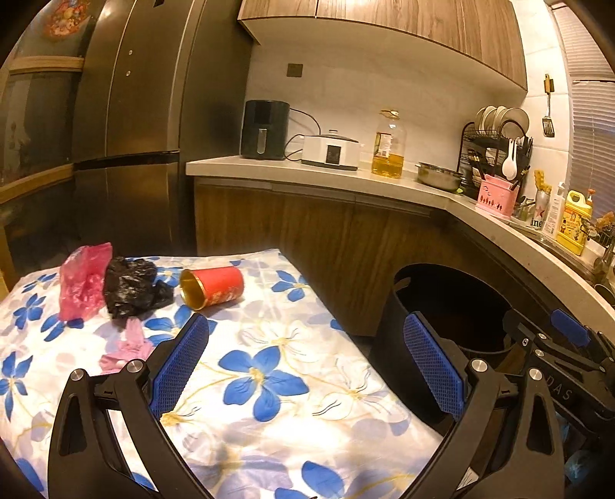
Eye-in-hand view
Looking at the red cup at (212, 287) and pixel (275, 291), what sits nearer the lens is the red cup at (212, 287).
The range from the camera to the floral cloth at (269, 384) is nine inches.
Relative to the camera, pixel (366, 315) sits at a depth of forty inches.
